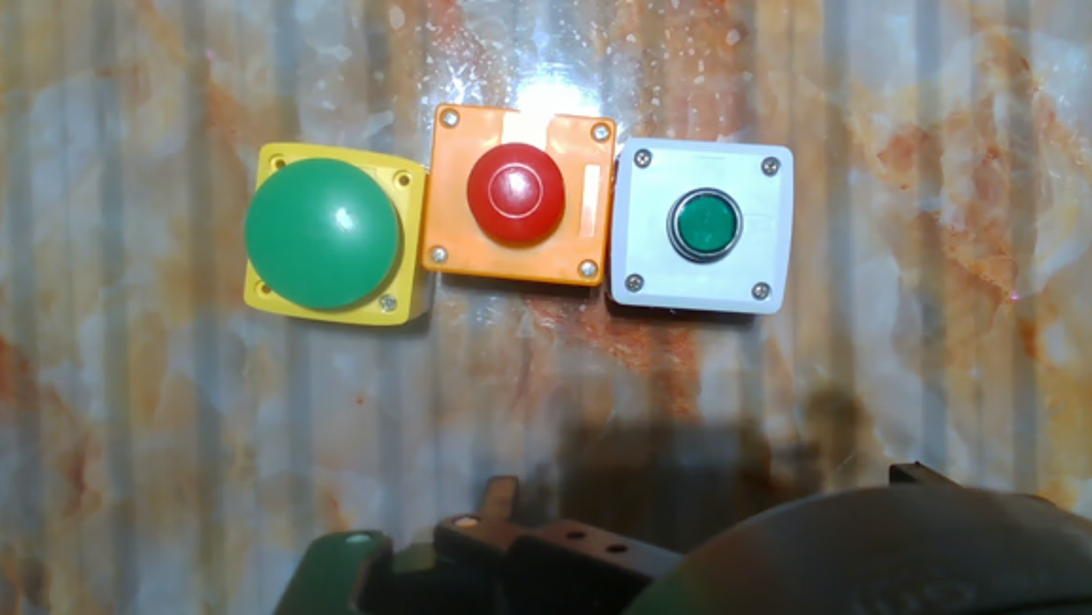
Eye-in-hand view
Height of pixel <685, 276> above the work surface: 0.08 metres
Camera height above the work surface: 0.43 metres
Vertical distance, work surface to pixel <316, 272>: 0.09 metres
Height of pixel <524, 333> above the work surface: 0.00 metres
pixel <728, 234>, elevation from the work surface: 0.08 metres
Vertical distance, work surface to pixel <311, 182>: 0.09 metres
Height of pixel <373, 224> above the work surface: 0.09 metres
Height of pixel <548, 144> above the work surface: 0.06 metres
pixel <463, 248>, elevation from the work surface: 0.06 metres
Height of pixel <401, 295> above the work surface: 0.07 metres
